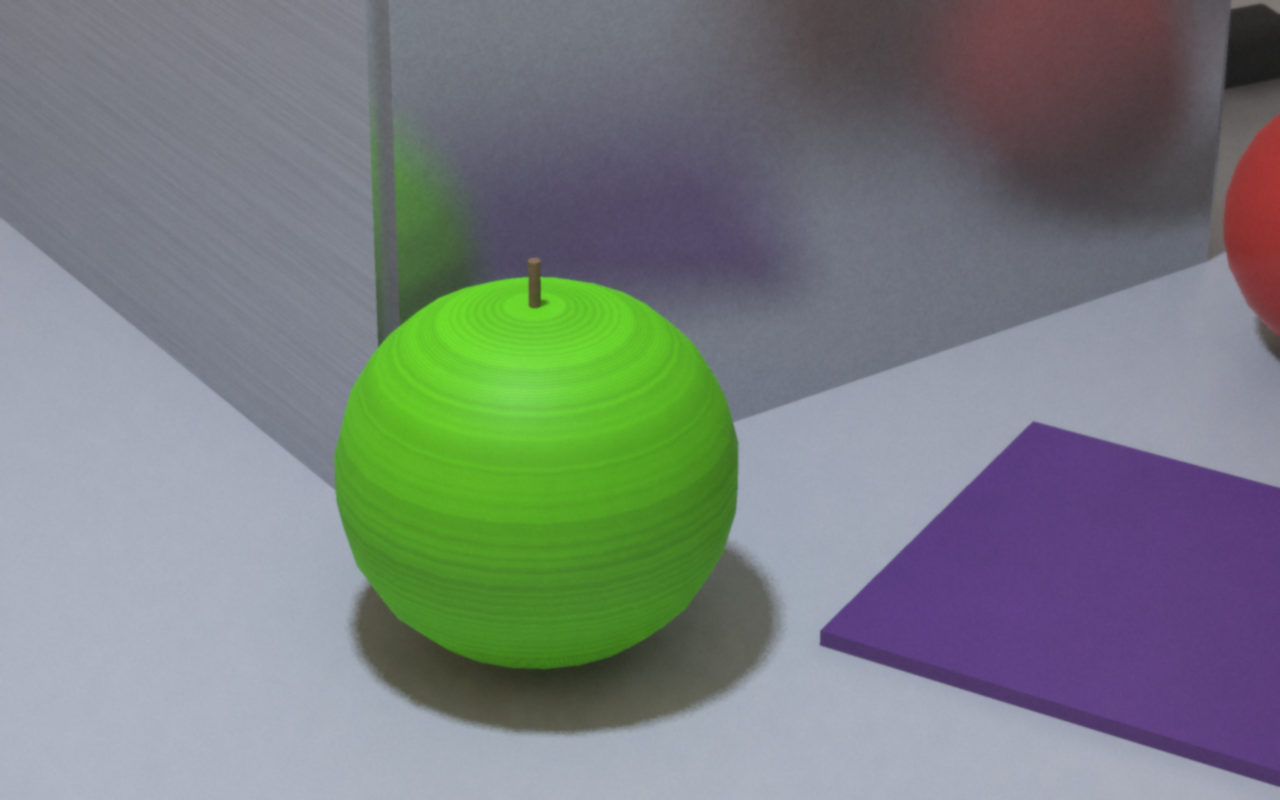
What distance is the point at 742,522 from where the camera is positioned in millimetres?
834

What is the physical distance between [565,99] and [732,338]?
3.33 inches

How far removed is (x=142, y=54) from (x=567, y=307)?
0.530 feet

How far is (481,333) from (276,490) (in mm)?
113

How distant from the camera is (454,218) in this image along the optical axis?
31.58 inches

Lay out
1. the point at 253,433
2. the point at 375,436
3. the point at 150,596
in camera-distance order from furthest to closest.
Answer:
1. the point at 253,433
2. the point at 150,596
3. the point at 375,436

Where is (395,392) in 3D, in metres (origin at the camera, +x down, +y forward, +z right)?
(-0.002, 0.751, -0.049)

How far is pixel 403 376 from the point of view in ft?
2.467

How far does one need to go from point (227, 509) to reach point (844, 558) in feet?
0.454

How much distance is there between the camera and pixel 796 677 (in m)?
0.779

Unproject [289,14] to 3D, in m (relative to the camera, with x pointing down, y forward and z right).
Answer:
(-0.082, 0.801, -0.075)

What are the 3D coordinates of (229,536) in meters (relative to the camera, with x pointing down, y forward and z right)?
(0.030, 0.829, -0.091)

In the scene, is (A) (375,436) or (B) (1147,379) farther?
(B) (1147,379)

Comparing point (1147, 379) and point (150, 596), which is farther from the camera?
point (1147, 379)

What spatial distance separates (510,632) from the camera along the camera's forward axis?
0.750 metres

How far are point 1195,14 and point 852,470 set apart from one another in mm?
149

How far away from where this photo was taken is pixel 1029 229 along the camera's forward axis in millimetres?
906

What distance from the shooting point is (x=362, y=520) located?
0.755 metres

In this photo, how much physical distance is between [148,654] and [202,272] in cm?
12.1

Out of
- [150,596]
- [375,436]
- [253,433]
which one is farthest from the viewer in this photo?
[253,433]

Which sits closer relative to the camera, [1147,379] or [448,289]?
[448,289]

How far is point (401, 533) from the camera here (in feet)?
2.449

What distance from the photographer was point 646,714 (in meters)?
0.767
